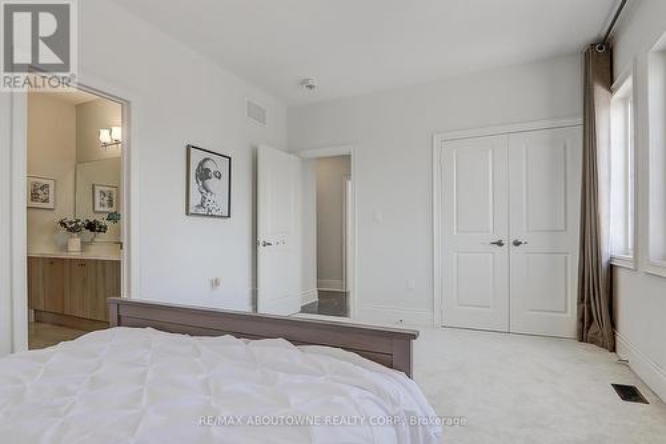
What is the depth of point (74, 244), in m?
4.35
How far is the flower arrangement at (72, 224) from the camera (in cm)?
446.5
